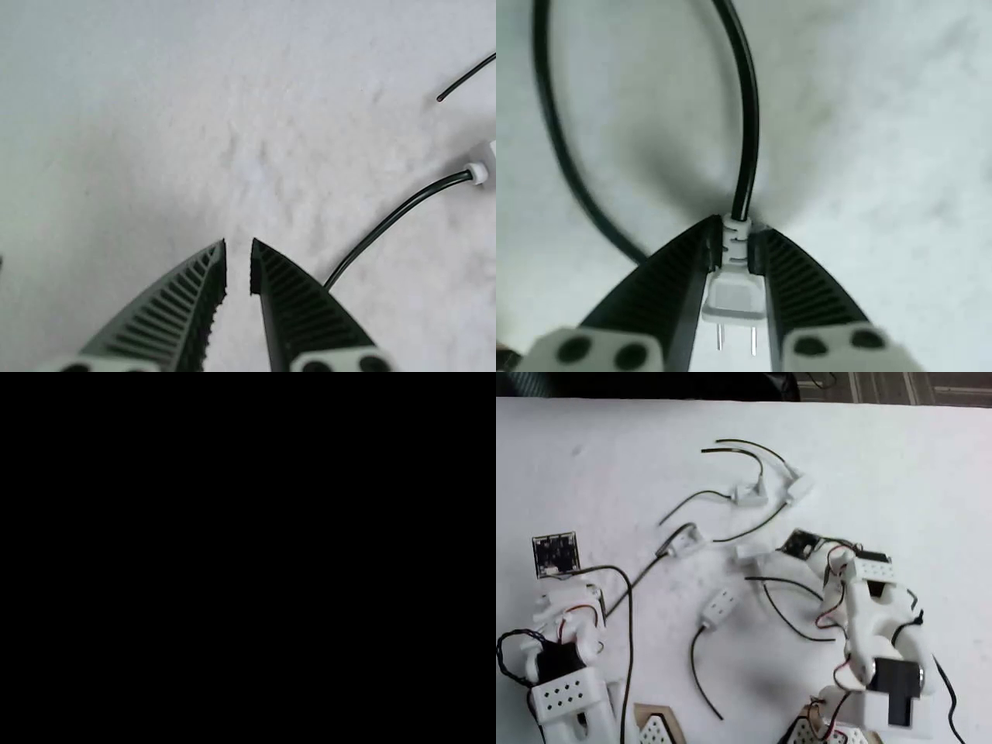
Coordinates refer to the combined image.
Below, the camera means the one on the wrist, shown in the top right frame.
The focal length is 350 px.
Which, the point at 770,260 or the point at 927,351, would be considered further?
the point at 927,351

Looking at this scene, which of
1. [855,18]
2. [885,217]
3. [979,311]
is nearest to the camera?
[855,18]

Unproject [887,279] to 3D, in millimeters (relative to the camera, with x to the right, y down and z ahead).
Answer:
(51, 35, 132)

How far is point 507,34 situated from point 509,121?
0.99 inches

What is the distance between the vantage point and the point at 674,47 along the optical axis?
95 mm

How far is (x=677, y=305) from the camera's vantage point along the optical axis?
0.09 meters

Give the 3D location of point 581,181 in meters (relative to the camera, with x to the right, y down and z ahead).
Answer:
(-0.055, -0.001, 0.114)

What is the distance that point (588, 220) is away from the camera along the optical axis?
0.397 feet

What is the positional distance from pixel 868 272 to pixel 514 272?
13.3 centimetres

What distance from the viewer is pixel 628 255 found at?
12.5cm

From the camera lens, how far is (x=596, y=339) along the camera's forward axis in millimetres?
73

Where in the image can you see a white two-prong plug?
[733,297]

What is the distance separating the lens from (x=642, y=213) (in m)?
0.12

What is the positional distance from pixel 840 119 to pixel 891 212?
0.127 ft

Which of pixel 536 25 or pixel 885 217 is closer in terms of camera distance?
pixel 536 25

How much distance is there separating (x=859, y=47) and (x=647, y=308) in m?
0.09

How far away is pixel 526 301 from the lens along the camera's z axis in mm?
138

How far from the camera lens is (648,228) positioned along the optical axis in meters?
0.12
